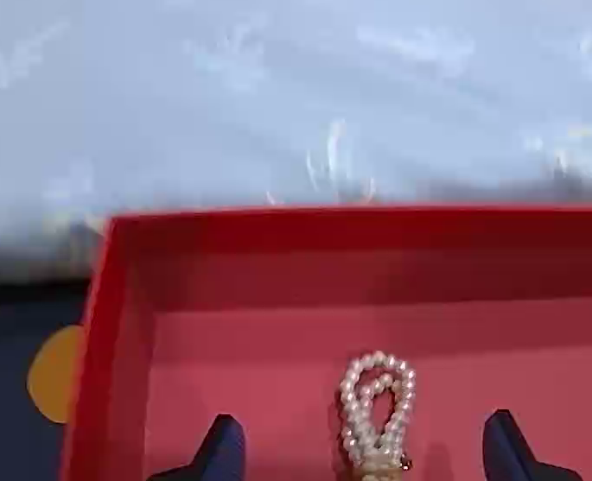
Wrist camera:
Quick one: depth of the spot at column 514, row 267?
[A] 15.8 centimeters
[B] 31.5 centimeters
[A] 15.8 centimeters
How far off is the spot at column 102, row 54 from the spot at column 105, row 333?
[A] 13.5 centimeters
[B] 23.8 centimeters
[A] 13.5 centimeters
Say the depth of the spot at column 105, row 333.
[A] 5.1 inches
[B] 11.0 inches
[A] 5.1 inches
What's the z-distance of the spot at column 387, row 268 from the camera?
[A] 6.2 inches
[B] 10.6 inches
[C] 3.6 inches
[A] 6.2 inches
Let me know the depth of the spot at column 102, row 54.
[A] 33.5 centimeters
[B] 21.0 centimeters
[B] 21.0 centimeters
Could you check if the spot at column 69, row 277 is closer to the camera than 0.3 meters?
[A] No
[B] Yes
[B] Yes
